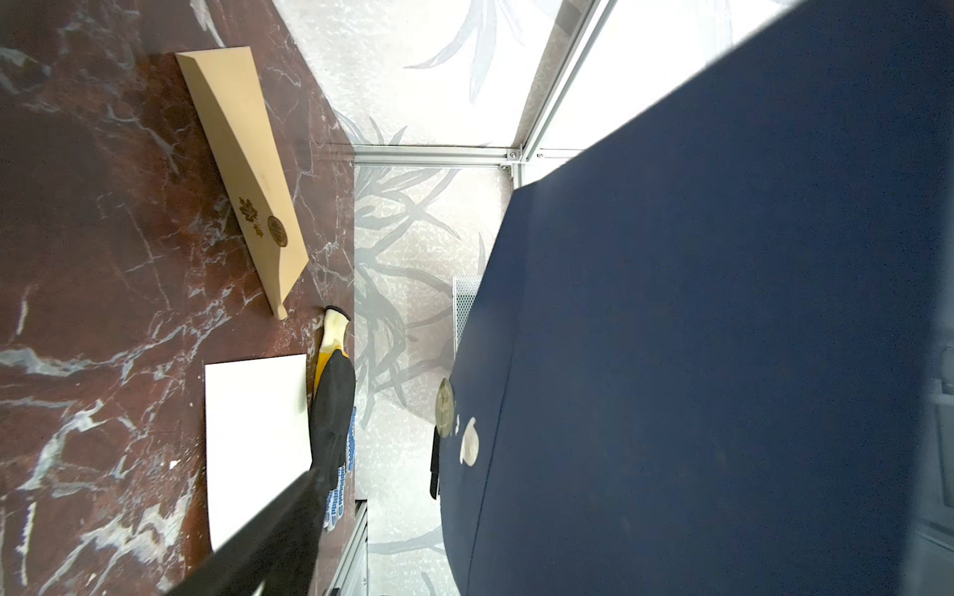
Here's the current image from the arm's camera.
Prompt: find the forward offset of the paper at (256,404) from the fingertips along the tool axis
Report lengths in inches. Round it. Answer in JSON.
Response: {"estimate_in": 7}

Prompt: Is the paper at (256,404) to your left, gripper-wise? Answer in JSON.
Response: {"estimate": true}

